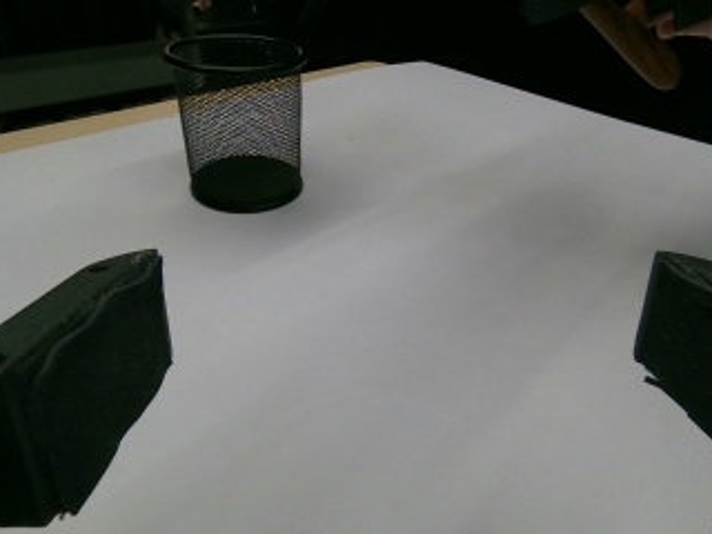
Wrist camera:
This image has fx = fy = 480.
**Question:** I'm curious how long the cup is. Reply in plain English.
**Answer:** Looks like 129 mm.

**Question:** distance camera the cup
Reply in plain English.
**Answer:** The depth is 274 mm.

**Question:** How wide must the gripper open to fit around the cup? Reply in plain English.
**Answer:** It's about 76 mm across.

